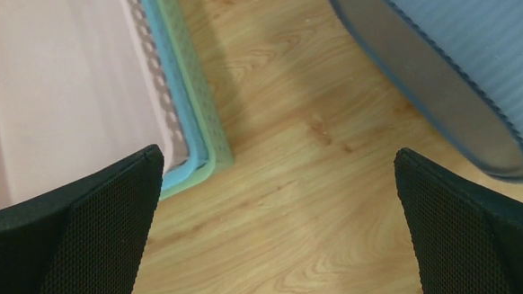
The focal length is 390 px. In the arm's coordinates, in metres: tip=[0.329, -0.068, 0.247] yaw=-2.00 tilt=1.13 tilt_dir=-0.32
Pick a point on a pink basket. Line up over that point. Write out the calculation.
Pink basket: pixel (30, 92)
Going straight down, the gripper lands at: (334, 183)
Gap right in the picture ≈ -0.286 m
Gap up in the picture ≈ 0.080 m
Picture right, in the arm's axes = (cos(yaw), sin(yaw)) = (cos(-2.00), sin(-2.00)) = (-0.416, -0.909)
Picture up, in the arm's axes = (-sin(yaw), cos(yaw)) = (0.909, -0.416)
Move = gap right * picture right + gap up * picture up = -0.286 * (-0.416, -0.909) + 0.080 * (0.909, -0.416) = (0.192, 0.227) m
Target = tip + move = (0.329, -0.068) + (0.192, 0.227) = (0.521, 0.159) m
Length of the move = sqrt(0.192^2 + 0.227^2) = 0.297 m
Lined up already (within 0.02 m)? 0.297 >= 0.02, so no
